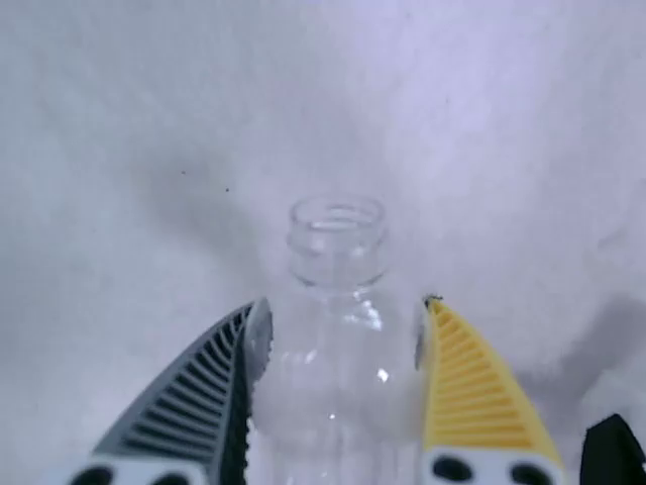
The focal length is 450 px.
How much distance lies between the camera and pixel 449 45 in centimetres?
12.2

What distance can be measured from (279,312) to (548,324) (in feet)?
0.280

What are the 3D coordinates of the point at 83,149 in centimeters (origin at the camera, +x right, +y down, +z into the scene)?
(-6.5, -2.6, 12.4)

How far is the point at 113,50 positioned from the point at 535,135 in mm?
116

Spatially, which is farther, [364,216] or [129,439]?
[364,216]

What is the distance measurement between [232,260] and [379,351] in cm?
5.4

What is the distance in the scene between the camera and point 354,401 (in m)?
0.149

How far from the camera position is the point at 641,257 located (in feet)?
0.464

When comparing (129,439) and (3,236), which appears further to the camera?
(3,236)

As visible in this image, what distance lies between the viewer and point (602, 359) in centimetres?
15.0

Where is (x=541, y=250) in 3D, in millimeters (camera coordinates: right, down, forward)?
(66, 2, 138)

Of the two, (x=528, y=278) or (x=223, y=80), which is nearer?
(x=223, y=80)

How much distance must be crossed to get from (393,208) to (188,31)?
2.83 inches

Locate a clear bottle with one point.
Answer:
(338, 254)

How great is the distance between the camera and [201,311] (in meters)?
0.138

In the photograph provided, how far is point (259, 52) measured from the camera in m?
0.119

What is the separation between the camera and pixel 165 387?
9.3cm

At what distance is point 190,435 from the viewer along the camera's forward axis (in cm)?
8.2
